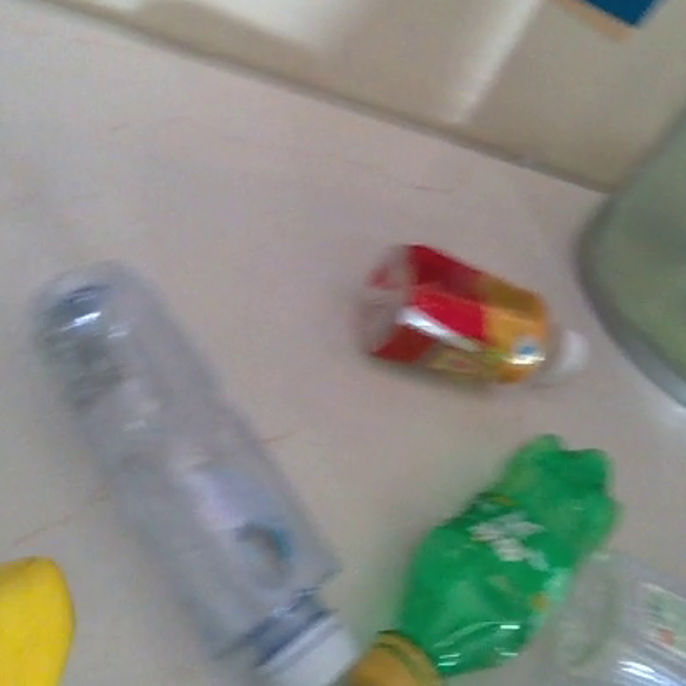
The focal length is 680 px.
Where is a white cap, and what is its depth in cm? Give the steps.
Pixel: (319, 655)
Endpoints: (294, 640), (328, 684)
Apparent span = sqrt((328 - 294)^2 + (684 - 640)^2) = 56 px
Actual span: about 1.9 cm
Depth = focal length * actual span / apparent span = 680 * 1.9 / 56 = 23.1 cm
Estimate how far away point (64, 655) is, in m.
0.096
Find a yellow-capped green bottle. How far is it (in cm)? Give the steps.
Pixel: (492, 569)
Endpoints: (428, 536), (538, 626)
Apparent span = sqrt((538 - 428)^2 + (626 - 536)^2) = 142 px
Actual span: about 5.6 cm
Depth = focal length * actual span / apparent span = 680 * 5.6 / 142 = 26.8 cm
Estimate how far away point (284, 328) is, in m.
0.362
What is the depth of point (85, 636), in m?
0.239
